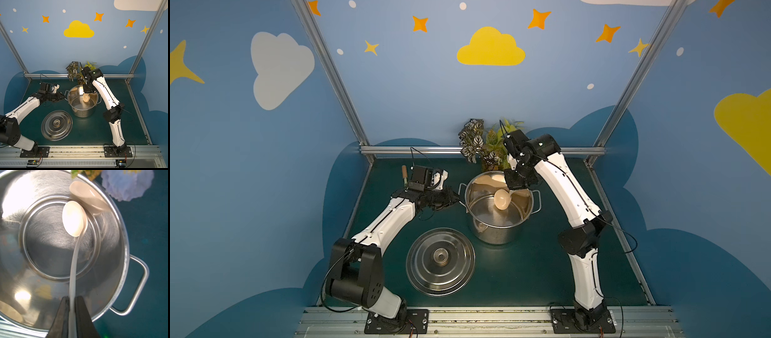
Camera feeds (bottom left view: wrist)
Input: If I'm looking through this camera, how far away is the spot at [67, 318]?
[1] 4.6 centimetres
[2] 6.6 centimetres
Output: [2]
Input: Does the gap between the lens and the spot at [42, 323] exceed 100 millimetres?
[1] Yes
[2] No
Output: [1]
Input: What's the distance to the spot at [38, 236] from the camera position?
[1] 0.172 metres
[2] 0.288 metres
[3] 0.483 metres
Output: [2]
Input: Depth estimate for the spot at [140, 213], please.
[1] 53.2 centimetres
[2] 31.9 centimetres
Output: [2]
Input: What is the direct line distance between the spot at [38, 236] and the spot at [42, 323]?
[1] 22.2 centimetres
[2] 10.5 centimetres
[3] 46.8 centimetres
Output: [1]
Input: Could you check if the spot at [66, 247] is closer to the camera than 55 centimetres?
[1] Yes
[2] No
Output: [1]
